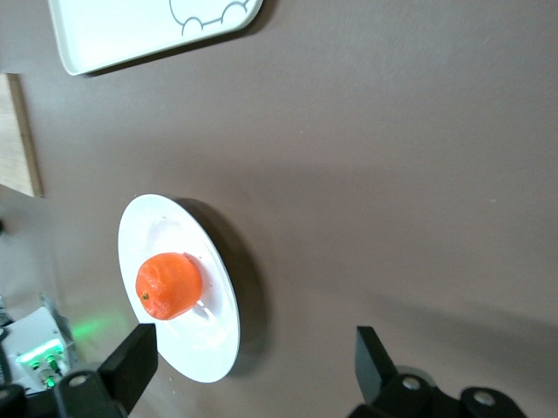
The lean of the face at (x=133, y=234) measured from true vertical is 68 degrees.
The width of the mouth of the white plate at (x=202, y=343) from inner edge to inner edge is 21 cm.
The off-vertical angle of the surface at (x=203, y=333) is 70 degrees.
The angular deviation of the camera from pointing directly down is 42 degrees.
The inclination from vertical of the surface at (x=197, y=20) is 87 degrees.
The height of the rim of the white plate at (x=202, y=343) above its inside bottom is 3 cm.
